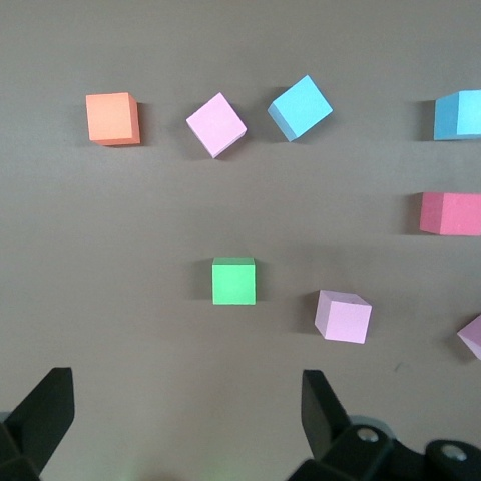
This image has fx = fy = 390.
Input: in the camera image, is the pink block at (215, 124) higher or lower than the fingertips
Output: higher
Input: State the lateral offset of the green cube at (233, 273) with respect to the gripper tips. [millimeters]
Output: right: 42
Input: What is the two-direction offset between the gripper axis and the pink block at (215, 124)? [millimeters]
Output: right: 16 / up: 195
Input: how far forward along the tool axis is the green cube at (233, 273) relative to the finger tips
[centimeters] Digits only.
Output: 40.2
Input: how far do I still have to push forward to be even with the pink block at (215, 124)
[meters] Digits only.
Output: 0.392
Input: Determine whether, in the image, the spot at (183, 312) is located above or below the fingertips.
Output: above
